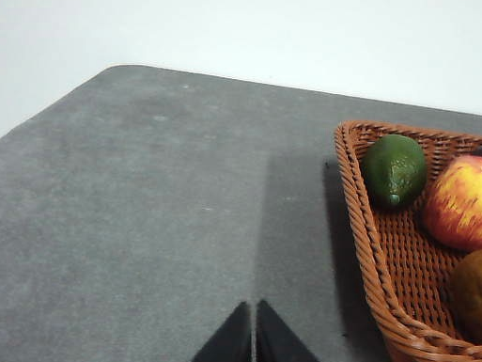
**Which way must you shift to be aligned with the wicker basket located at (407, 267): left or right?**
Right.

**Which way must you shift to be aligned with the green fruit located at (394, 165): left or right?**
Right.

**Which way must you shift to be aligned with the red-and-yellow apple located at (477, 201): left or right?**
Right.

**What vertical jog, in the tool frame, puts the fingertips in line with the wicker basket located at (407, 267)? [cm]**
Down 8.2 cm.

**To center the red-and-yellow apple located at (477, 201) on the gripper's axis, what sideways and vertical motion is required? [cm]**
Right 15.9 cm, down 3.0 cm.

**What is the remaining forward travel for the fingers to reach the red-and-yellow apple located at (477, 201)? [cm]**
18.6 cm.

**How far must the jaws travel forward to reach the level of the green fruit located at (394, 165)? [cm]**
24.4 cm.

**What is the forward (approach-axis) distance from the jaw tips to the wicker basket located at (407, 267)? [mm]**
184 mm.

